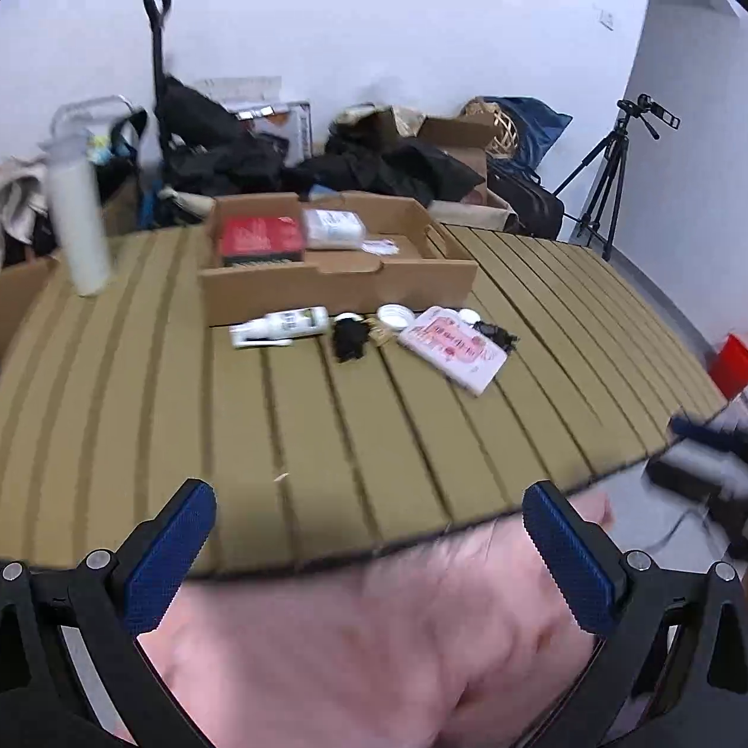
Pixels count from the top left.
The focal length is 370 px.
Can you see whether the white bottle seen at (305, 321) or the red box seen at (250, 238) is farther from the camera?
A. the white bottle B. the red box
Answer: B
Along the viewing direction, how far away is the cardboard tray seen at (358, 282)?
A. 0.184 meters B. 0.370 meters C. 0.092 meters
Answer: B
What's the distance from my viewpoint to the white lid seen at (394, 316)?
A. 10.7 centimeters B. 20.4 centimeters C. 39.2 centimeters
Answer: C
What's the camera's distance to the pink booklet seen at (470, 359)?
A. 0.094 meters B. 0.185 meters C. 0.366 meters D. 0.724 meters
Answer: C
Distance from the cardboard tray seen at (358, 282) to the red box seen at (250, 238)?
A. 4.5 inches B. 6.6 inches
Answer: B
